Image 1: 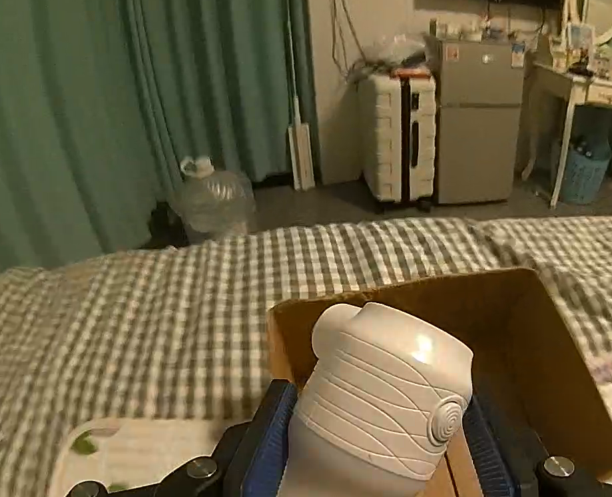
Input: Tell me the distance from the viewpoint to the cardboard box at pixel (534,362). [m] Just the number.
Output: 0.30
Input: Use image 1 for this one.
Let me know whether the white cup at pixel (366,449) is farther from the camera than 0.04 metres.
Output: yes
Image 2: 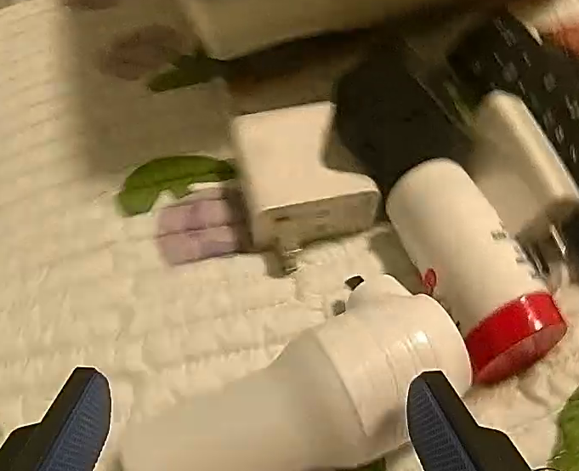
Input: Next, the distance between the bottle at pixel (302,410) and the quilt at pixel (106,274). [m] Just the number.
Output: 0.11
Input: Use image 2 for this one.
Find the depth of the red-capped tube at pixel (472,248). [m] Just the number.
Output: 0.15
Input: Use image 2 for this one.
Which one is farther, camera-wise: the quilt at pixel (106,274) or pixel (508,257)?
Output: quilt at pixel (106,274)
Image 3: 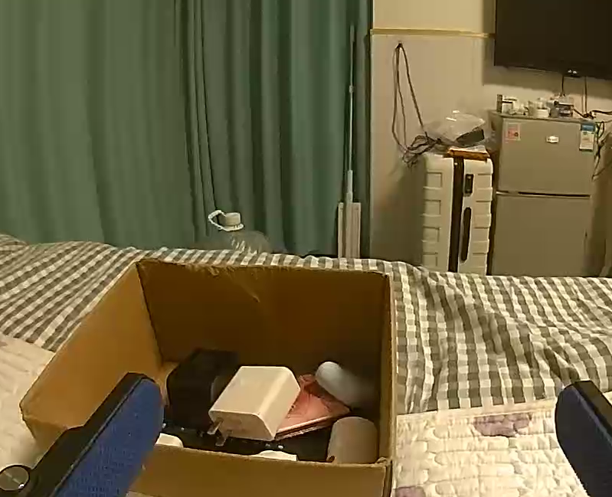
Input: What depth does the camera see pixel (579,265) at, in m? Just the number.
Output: 1.71
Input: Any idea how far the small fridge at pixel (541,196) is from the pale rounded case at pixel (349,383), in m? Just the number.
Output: 1.59
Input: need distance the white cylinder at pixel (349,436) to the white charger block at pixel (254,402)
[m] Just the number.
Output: 0.07
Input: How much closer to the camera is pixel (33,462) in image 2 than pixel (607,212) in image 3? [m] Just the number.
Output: 1.73
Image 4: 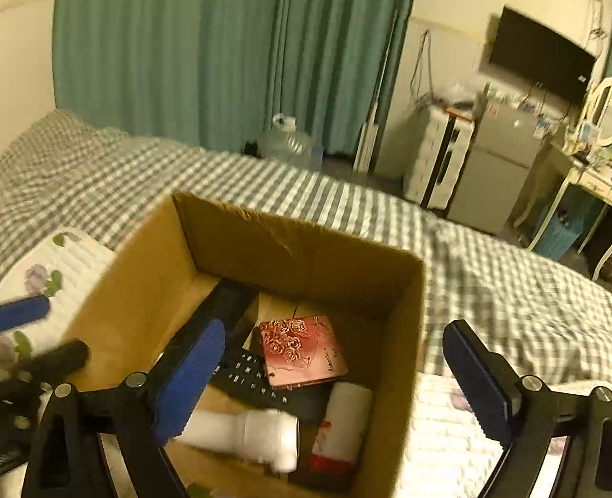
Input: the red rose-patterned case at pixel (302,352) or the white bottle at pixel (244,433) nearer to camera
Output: white bottle
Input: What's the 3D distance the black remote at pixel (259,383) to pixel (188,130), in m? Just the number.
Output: 1.48
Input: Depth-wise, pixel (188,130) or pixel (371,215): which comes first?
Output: pixel (371,215)
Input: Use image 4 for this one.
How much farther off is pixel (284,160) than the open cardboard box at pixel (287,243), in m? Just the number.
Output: 1.26
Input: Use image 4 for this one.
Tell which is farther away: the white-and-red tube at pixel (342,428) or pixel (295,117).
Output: pixel (295,117)
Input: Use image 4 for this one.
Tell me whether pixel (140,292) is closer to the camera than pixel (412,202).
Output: yes
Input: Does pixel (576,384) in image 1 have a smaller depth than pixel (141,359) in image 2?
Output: no
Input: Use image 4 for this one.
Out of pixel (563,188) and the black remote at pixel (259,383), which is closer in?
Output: black remote at pixel (259,383)
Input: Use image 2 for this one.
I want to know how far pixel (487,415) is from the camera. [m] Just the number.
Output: 0.15
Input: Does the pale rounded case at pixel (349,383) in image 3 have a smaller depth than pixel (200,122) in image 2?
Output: no
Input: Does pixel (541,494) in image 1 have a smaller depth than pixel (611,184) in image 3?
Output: yes
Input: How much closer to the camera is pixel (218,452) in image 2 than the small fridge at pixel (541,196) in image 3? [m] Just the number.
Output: 1.52
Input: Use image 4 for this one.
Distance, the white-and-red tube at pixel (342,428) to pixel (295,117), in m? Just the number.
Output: 2.20
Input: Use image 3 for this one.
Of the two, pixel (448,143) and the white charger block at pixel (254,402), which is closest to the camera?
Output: white charger block at pixel (254,402)
